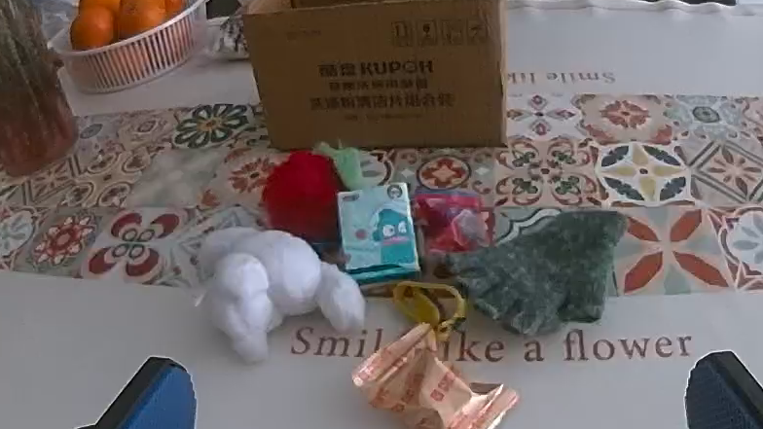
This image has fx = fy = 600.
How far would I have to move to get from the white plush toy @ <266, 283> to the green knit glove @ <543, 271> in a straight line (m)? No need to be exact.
Best guess: 0.19 meters.
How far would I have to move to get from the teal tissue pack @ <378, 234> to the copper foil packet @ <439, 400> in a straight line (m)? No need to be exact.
Best guess: 0.14 meters.
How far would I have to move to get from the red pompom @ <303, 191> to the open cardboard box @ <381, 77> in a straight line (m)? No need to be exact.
Best guess: 0.14 meters.
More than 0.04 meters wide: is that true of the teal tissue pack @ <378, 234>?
Yep
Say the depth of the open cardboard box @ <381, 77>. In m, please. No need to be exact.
I'd estimate 0.52 meters.
